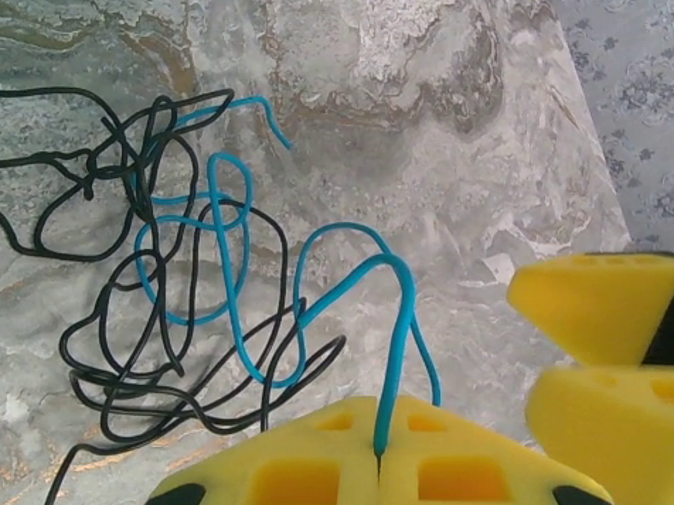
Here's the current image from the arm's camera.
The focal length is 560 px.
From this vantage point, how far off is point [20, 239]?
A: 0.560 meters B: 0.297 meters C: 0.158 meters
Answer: C: 0.158 meters
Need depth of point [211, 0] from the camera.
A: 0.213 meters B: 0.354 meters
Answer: A: 0.213 meters
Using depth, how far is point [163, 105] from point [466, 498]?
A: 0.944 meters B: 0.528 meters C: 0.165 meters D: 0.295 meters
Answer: C: 0.165 meters
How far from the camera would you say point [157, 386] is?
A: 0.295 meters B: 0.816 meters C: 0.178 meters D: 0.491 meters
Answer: C: 0.178 meters
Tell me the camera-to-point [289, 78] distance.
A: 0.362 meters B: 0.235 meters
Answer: B: 0.235 meters
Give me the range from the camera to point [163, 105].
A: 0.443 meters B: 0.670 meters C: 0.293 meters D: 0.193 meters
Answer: D: 0.193 meters
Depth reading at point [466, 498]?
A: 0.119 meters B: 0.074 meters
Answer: B: 0.074 meters
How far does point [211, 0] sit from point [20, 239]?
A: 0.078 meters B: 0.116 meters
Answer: B: 0.116 meters
